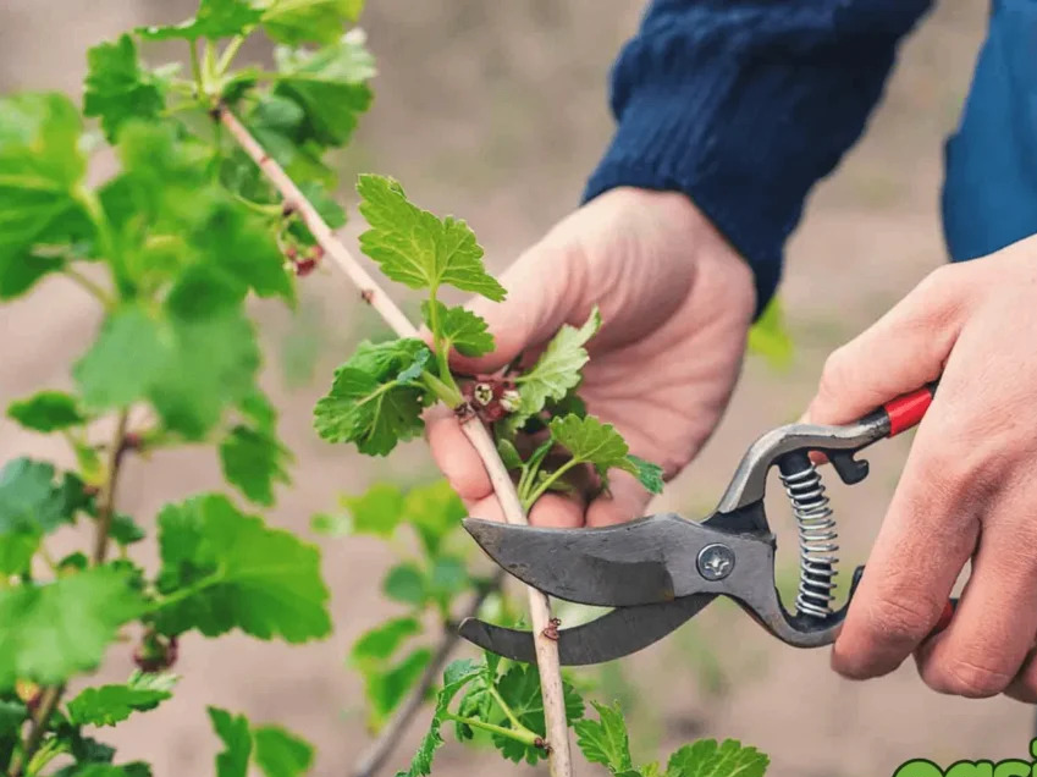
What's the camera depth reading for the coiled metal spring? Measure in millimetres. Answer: ~492 millimetres
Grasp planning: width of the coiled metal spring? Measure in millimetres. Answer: ~10 millimetres
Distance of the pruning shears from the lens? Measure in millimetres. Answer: ~483 millimetres
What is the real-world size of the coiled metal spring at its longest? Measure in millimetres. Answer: ~42 millimetres
